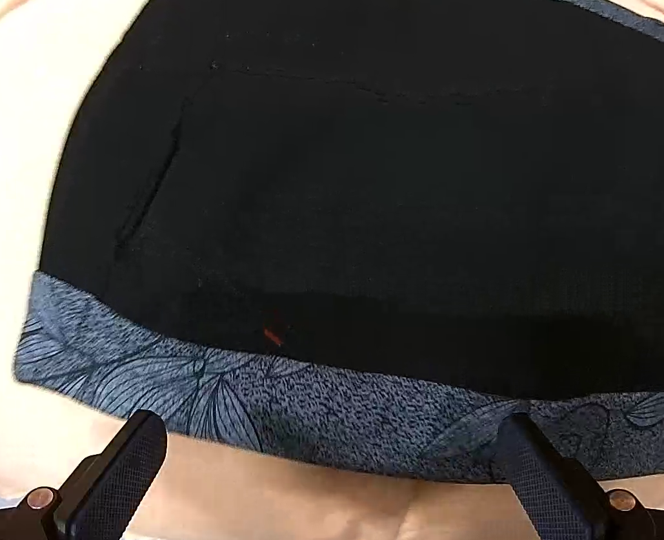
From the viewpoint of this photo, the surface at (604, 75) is 0.228 m away.
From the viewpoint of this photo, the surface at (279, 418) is 0.173 m away.
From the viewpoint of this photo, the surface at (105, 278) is 0.179 m away.
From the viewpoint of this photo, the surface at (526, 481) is 0.086 m away.
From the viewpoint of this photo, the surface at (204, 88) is 0.205 m away.
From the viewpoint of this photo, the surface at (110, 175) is 0.188 m away.
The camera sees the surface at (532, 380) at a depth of 0.178 m.
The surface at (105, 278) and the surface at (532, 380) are 0.223 m apart.
